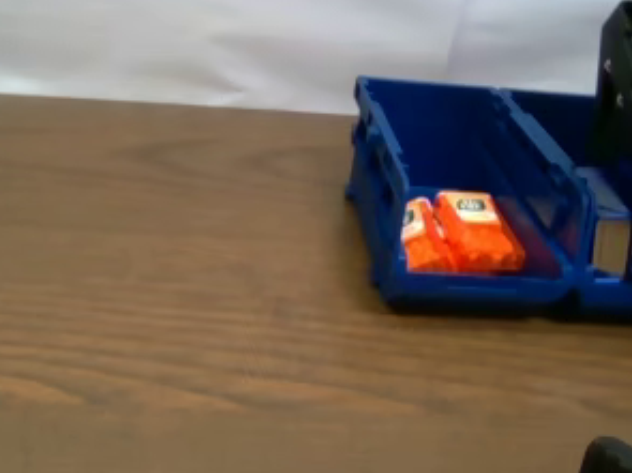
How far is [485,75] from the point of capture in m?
0.609

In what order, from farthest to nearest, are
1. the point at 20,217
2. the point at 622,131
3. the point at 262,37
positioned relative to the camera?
1. the point at 262,37
2. the point at 20,217
3. the point at 622,131

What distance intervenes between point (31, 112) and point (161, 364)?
310mm

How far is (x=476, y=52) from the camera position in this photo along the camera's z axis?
0.597 m

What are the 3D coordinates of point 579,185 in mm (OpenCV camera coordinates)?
(134, -27, 377)

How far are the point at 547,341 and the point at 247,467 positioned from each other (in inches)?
7.50

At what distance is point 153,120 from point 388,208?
0.253m

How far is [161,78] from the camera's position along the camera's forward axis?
1.881ft

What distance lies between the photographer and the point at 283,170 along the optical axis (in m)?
0.524

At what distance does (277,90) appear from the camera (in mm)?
593

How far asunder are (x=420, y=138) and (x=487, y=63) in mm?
151

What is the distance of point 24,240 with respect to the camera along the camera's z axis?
40.2 centimetres

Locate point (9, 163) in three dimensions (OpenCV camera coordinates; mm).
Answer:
(-220, -53, 475)

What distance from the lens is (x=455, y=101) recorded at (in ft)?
1.582

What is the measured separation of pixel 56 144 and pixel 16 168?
45 millimetres

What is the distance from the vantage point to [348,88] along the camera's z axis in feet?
1.969

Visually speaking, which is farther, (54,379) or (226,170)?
(226,170)

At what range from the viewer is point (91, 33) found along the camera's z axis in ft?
1.786

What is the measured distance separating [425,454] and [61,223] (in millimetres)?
256

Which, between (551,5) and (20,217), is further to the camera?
(551,5)

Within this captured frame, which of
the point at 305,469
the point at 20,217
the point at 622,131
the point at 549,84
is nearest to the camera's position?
the point at 305,469

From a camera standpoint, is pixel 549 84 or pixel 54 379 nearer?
pixel 54 379

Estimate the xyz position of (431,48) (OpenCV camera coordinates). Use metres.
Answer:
(0.094, -0.157, 0.589)
